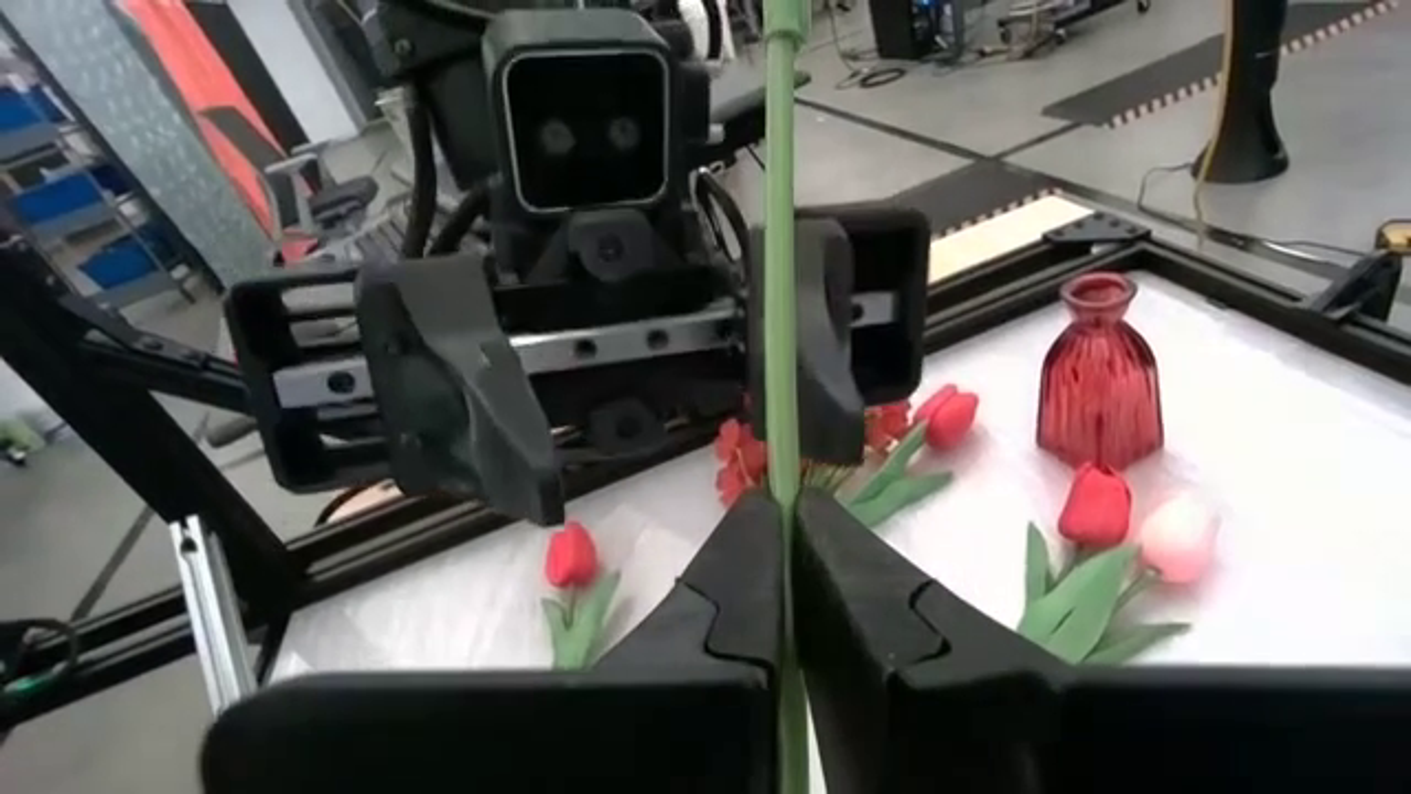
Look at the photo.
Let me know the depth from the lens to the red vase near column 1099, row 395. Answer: 40.0 centimetres
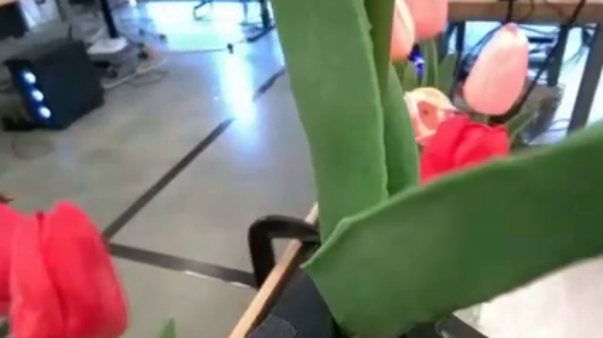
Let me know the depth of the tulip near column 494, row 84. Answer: 24.6 centimetres
